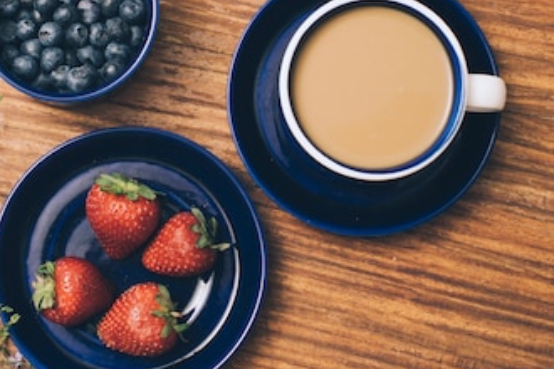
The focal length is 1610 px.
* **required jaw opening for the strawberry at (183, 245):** 3 cm
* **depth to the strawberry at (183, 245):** 86 cm
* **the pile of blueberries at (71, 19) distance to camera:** 86 cm
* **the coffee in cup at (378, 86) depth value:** 85 cm
